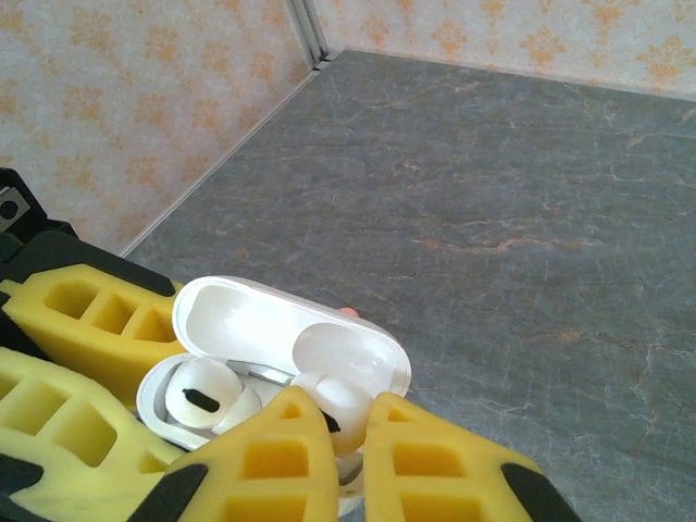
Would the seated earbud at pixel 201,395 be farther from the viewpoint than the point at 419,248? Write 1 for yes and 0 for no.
0
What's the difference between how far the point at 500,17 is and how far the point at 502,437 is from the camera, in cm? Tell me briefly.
The gap is 22.9 cm.
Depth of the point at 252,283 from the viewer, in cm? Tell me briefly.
It's 10.5 cm away.
